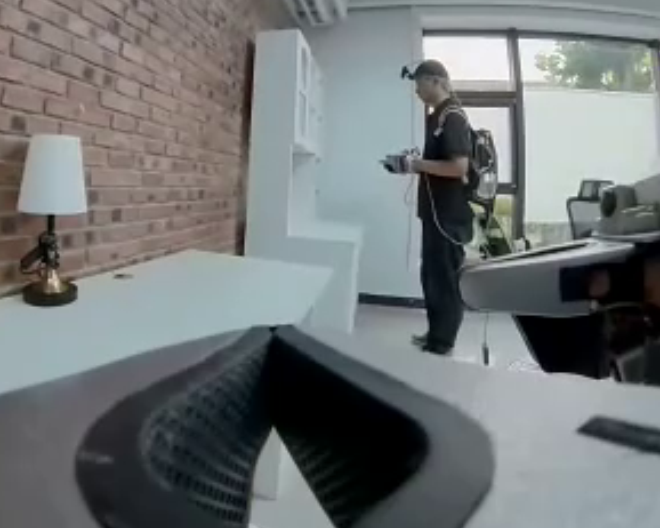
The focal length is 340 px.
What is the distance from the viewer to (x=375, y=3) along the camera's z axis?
261.6 centimetres

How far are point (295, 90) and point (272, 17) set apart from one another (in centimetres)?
94.1

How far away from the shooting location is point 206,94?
1.381m

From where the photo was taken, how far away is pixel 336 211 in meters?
3.191

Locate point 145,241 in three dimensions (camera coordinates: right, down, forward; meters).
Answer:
(-0.656, -0.056, 1.136)

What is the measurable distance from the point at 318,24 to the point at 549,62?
2464 mm

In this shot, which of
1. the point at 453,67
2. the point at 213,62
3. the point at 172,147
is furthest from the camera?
the point at 453,67

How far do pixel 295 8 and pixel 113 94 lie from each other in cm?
249.3

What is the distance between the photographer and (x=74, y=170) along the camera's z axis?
2.030 feet

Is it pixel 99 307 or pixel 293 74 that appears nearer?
pixel 99 307

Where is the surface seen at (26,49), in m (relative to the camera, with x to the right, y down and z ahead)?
(-0.702, -0.456, 0.498)

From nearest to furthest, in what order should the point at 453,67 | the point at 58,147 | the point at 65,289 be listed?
1. the point at 58,147
2. the point at 65,289
3. the point at 453,67

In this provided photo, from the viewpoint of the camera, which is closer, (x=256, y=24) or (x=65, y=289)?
(x=65, y=289)

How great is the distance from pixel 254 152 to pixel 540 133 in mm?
2987

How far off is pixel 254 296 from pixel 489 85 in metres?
3.338

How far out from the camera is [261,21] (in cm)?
185.3

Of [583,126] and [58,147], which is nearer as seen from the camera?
[58,147]

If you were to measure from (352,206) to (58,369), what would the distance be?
2862mm

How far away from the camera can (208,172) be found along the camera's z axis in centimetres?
152.3

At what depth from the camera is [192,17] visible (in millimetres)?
1126

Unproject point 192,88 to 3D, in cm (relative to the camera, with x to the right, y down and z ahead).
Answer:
(-58.0, -73.6, 125.6)

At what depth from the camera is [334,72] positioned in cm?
290.7

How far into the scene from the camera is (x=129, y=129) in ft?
3.059
